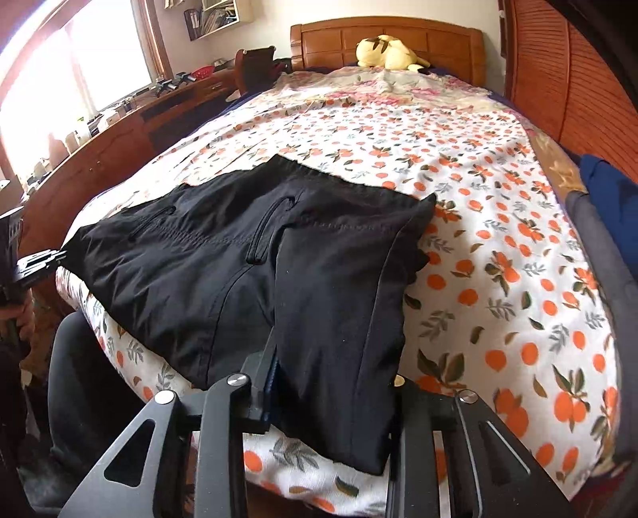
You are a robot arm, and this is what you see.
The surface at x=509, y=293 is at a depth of 19.8 cm.
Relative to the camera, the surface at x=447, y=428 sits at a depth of 6.3 cm.
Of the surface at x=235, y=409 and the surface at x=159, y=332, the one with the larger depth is the surface at x=159, y=332.
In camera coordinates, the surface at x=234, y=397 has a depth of 7.1 cm.
